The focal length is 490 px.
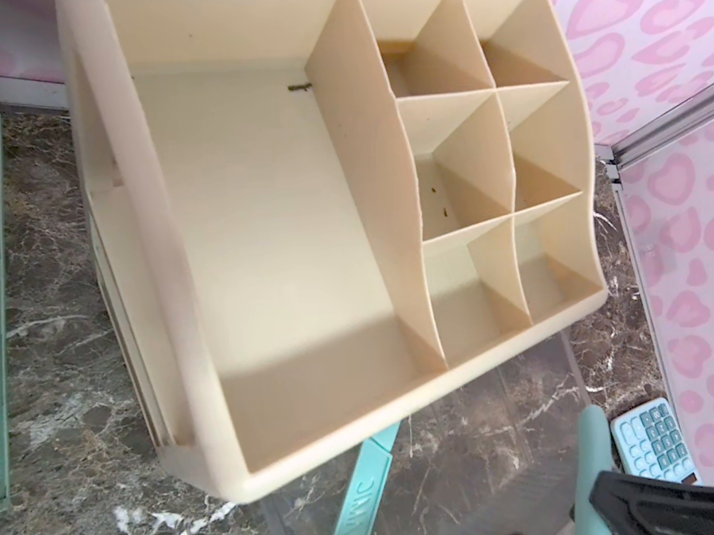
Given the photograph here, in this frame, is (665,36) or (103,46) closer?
(103,46)

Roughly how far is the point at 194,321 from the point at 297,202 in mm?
80

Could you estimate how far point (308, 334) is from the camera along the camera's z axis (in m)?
0.197

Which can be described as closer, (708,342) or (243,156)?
(243,156)

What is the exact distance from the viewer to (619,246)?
66.9 cm

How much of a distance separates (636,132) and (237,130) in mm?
720

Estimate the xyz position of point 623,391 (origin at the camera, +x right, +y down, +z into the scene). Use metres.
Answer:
(0.350, 0.152, 0.594)

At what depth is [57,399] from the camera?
1.182 feet

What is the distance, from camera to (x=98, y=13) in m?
0.143

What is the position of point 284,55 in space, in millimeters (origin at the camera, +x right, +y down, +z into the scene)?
(-29, -84, 219)

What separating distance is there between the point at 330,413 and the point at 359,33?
0.136 metres

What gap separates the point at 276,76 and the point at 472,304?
0.130 m

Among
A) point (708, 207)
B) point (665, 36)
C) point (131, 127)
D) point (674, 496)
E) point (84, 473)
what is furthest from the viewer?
point (708, 207)

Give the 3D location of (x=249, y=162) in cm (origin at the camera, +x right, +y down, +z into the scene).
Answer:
(-4.2, -3.9, 20.8)

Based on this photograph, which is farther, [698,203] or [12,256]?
[698,203]

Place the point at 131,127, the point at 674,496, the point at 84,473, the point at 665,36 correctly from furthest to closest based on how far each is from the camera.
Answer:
the point at 665,36, the point at 84,473, the point at 674,496, the point at 131,127

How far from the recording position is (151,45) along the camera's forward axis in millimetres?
187

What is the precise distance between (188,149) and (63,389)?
0.247 m

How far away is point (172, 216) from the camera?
14.1 centimetres

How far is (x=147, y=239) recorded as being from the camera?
142 millimetres

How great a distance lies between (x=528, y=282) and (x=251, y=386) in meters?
0.145

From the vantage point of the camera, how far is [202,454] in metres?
0.155

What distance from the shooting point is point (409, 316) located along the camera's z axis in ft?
0.680
